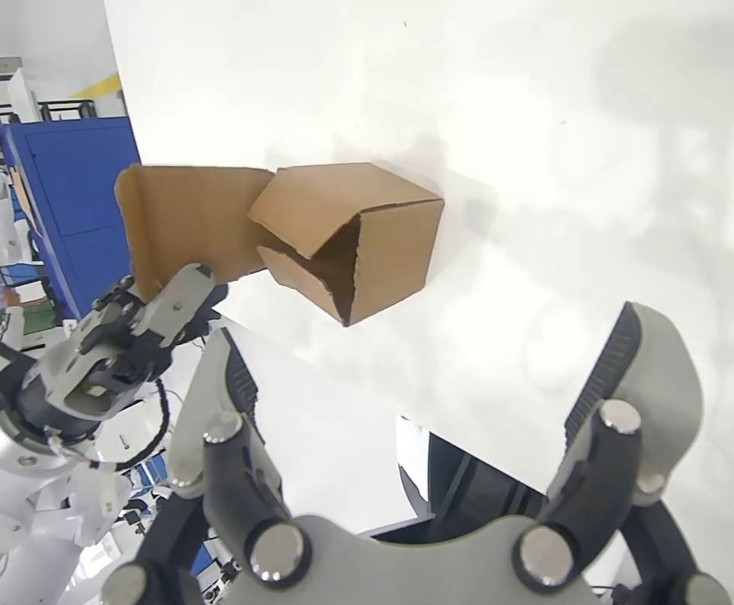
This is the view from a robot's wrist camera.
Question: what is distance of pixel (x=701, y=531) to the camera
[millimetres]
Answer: 197 mm.

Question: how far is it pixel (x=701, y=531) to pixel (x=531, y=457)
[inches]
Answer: 4.4 in.

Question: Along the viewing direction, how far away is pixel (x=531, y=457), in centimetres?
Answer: 27.5 cm.

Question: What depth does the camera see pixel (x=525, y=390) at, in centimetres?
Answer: 25.7 cm.

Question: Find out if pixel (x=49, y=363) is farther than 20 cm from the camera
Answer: Yes.

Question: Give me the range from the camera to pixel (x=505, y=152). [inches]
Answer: 8.4 in.

